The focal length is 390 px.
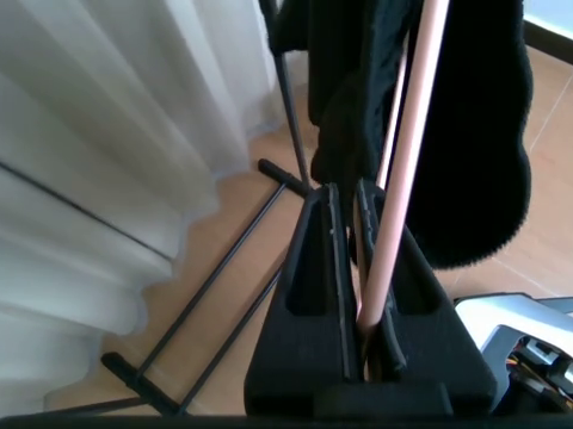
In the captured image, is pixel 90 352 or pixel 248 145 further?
pixel 248 145

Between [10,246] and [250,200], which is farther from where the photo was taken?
[250,200]

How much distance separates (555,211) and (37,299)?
1.42 meters

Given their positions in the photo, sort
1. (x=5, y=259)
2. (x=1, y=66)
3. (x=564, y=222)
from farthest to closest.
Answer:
(x=564, y=222) > (x=5, y=259) > (x=1, y=66)

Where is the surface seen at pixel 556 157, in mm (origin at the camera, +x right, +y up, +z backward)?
(908, 191, -1241)

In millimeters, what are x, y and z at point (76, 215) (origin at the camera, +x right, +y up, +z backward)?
(-416, -1, -809)

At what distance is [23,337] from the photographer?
0.94 metres

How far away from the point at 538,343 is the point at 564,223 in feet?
1.60

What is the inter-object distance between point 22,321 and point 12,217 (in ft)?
1.01

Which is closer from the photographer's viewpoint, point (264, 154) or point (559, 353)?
point (559, 353)

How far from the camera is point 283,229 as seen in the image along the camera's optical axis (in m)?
1.27

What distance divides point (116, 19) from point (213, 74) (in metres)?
0.28

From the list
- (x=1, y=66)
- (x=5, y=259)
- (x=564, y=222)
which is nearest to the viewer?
(x=1, y=66)

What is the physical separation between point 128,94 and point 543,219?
1.21 metres

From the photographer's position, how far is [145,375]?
46.09 inches

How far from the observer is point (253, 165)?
1379 millimetres

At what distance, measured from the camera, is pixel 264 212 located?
4.263ft

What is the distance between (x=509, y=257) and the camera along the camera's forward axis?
1.14 m

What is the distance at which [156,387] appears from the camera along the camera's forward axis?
1144 mm

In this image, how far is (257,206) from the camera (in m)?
1.32

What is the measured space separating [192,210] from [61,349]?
517 mm

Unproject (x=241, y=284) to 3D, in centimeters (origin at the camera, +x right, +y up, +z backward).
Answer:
(-13.8, -21.6, -122.8)

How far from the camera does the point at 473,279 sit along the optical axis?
3.723 ft
